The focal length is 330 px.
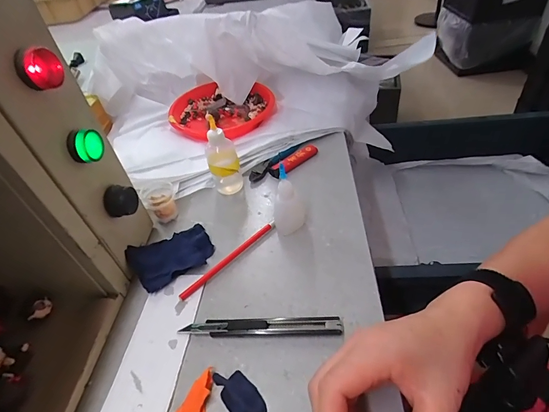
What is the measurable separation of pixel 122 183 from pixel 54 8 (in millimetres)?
1349

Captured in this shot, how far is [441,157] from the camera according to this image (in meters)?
0.765

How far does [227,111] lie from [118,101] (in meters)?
0.201

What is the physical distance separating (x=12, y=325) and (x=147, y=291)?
0.117 metres

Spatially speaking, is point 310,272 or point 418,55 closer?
point 310,272

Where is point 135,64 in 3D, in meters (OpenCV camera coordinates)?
(-0.259, -0.264, 0.624)

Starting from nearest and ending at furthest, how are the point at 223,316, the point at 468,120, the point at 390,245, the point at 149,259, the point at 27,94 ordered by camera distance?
the point at 27,94, the point at 223,316, the point at 149,259, the point at 390,245, the point at 468,120

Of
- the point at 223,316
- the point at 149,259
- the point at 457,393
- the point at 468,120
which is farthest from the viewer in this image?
the point at 468,120

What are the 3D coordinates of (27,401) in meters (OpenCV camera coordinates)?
(-0.193, 0.153, 0.270)

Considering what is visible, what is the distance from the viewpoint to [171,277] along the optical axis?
349 millimetres

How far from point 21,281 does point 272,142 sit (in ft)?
1.113

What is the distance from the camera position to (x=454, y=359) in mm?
215

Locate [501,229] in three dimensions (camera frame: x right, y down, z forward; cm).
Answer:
(44.4, 4.5, 63.6)

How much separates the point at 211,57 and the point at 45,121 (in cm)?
37.4

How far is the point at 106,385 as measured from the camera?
0.949 ft

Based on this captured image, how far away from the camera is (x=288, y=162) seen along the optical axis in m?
0.467

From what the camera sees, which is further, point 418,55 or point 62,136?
point 418,55

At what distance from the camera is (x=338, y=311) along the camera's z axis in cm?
31.0

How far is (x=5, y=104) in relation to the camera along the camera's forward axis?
22.8 centimetres

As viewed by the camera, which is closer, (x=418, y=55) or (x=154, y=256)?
(x=154, y=256)

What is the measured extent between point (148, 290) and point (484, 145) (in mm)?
761

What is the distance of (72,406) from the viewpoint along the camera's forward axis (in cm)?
27.3

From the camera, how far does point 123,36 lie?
61.1 cm
